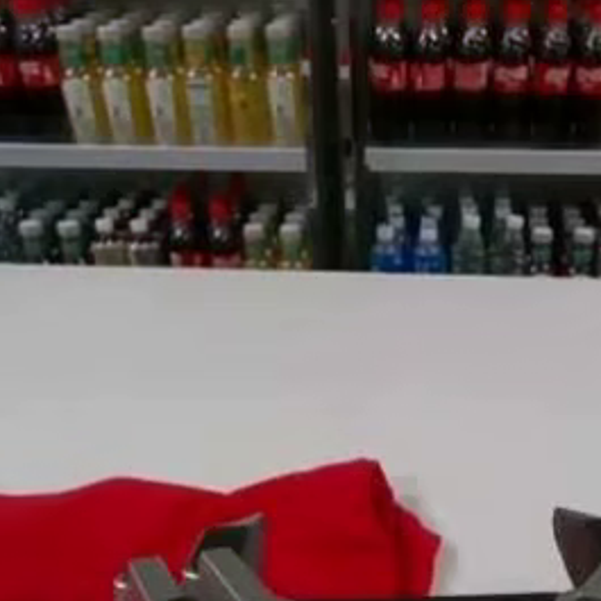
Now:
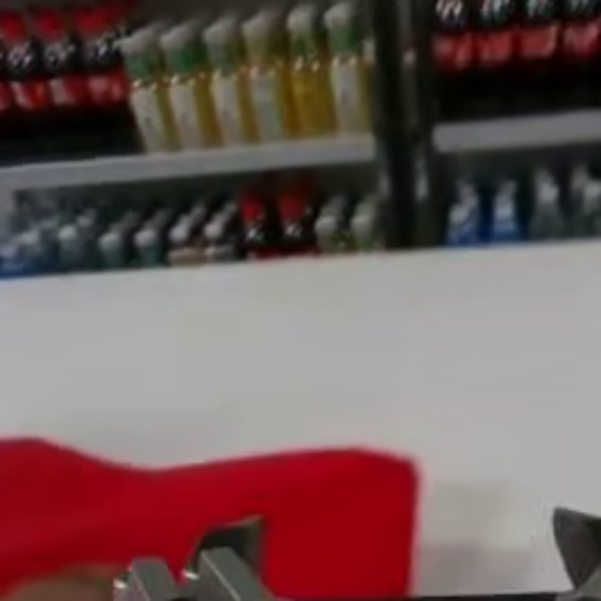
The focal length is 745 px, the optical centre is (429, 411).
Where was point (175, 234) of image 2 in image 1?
[100, 226]
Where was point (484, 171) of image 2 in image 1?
[411, 192]
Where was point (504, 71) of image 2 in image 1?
[437, 99]
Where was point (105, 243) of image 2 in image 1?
[25, 229]
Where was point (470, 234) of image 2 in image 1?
[395, 254]
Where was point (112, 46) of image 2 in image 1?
[46, 32]
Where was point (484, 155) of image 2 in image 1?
[412, 177]
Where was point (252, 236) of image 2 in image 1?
[179, 236]
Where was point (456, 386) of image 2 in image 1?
[344, 403]
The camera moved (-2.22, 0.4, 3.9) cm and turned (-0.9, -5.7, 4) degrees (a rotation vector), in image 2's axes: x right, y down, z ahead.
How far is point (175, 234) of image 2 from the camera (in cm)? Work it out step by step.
In image 1: (100, 226)
Lens distortion: small
With the camera's turn undone = (100, 226) rotated by (0.9, 5.7, -4) degrees = (172, 241)
Shift in y = 241 − 234 = 7 px, too small to triangulate
Depth by eye ≈ 140.9 cm
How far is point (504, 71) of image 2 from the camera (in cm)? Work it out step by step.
In image 1: (437, 99)
Lens distortion: small
With the camera's turn undone = (437, 99) rotated by (0.9, 5.7, -4) degrees = (489, 81)
Shift in x = 489 − 504 = -15 px
Pixels from centre = 489 − 429 = 60 px
Depth = (focal length × move right − pixels from centre × move ahead) ÷ shift = (745 × (-2.22) − 60 × 3.9) ÷ (-15) = (-1653.9 − 234) ÷ (-15) = -1887.9 ÷ (-15) = 125.9 cm
